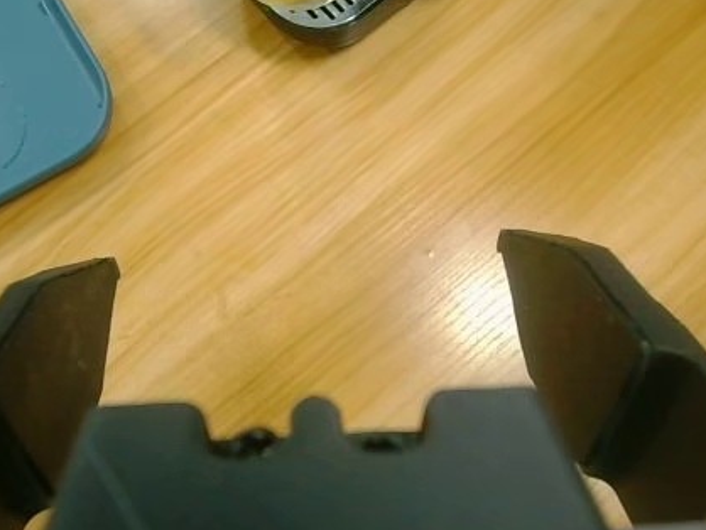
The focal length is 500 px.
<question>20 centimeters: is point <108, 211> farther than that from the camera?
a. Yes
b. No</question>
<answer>a.</answer>
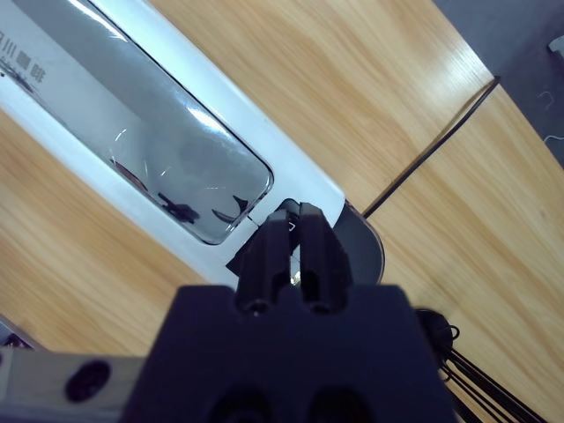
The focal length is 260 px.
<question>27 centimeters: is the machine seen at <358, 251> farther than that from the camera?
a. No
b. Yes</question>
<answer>a.</answer>
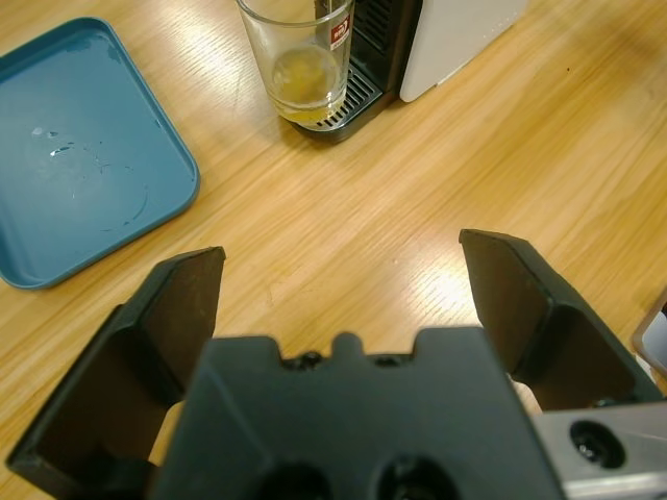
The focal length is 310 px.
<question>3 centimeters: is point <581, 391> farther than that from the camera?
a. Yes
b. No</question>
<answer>a.</answer>
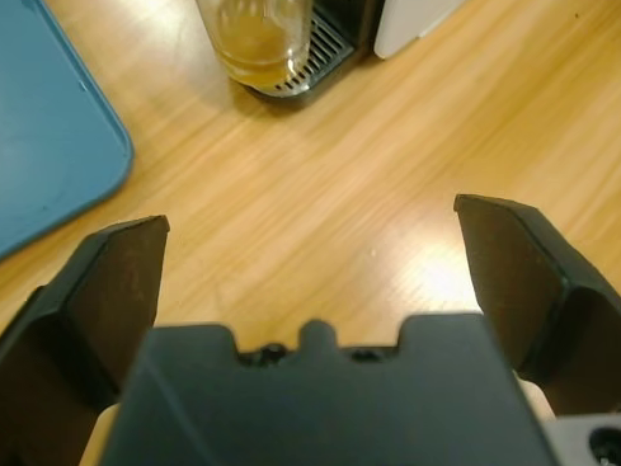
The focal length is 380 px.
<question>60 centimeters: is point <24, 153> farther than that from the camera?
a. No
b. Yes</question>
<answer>a.</answer>
